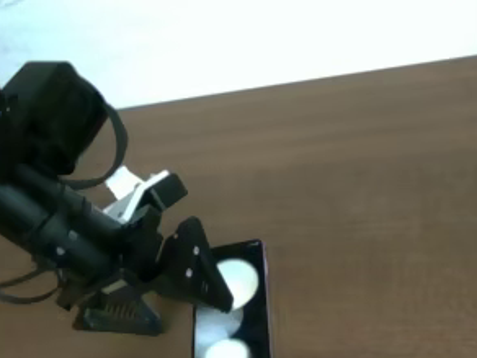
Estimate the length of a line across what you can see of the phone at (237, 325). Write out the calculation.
True span ≈ 7.0 cm
Edge pixels: (193, 325), (268, 325)
Span in pixels = 268 - 193 = 75 px
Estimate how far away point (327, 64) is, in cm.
64.8
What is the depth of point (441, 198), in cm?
50.7
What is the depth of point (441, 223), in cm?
49.0
